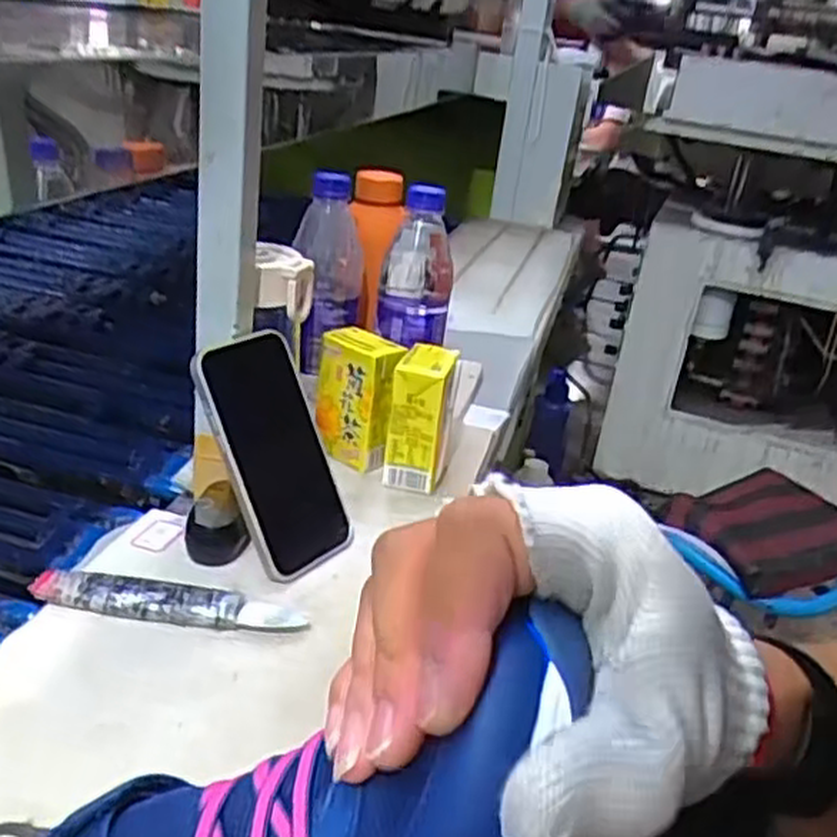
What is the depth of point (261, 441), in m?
0.57
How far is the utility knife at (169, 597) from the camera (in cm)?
51.9
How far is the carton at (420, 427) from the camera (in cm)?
69.2
